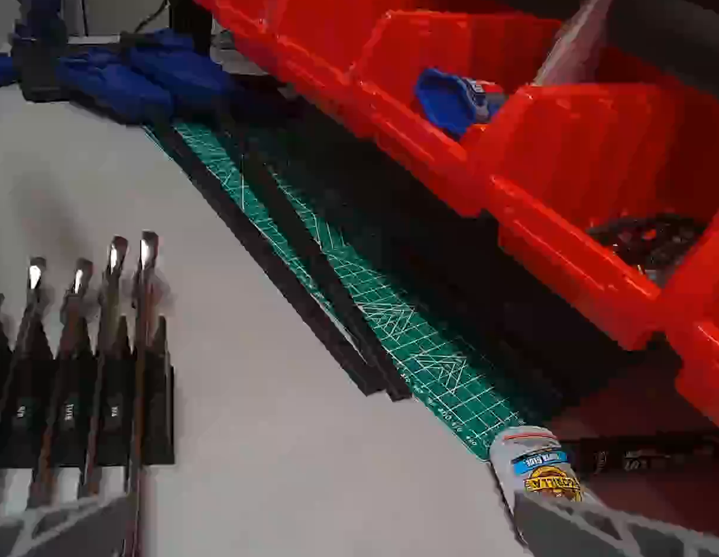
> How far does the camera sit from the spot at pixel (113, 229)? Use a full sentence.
The spot at pixel (113, 229) appears at a camera distance of 0.373 m.
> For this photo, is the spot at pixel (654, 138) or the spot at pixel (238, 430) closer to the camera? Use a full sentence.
Depth-wise, of the spot at pixel (654, 138) and the spot at pixel (238, 430), the nearer is the spot at pixel (238, 430).
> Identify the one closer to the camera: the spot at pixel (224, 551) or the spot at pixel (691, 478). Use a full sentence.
Of the spot at pixel (224, 551) and the spot at pixel (691, 478), the shallower in depth is the spot at pixel (224, 551).
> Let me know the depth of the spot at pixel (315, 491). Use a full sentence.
In this image, the depth of the spot at pixel (315, 491) is roughly 0.241 m.
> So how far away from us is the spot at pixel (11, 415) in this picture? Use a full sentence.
The camera is separated from the spot at pixel (11, 415) by 0.213 m.
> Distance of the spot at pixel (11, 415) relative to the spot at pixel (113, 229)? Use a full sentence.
In the real scene, the spot at pixel (113, 229) and the spot at pixel (11, 415) are separated by 0.184 m, point to point.
